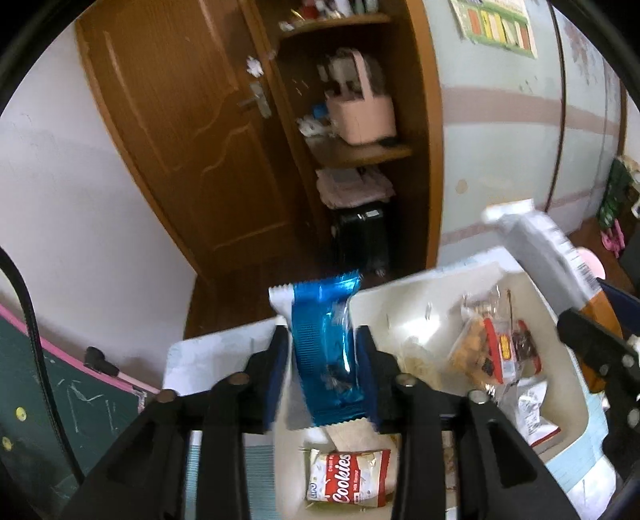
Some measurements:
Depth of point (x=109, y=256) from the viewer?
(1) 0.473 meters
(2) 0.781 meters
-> 2
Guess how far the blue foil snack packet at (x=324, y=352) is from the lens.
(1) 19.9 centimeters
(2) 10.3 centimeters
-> 2
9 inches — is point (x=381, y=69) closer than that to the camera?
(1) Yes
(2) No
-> 2
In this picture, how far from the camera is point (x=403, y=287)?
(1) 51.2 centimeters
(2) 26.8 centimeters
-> 2
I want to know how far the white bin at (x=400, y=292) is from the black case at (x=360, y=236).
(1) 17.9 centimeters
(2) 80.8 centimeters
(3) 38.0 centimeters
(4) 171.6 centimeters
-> 2
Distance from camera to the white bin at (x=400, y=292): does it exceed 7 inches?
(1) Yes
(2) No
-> 1
